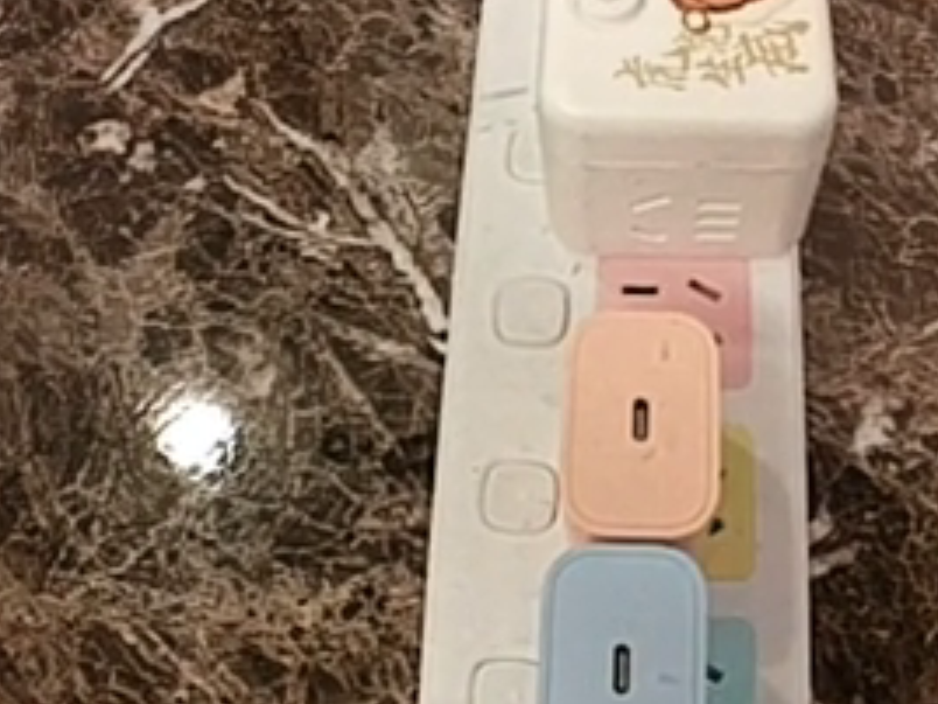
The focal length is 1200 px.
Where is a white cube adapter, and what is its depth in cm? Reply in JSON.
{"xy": [687, 64], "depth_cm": 22.0}
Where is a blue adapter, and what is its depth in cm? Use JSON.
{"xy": [628, 670], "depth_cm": 19.2}
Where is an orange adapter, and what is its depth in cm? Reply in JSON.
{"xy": [642, 418], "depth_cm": 20.9}
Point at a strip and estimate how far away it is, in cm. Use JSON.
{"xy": [467, 565], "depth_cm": 24.1}
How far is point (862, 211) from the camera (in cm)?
31.1
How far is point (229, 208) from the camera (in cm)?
30.7
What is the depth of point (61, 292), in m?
0.296
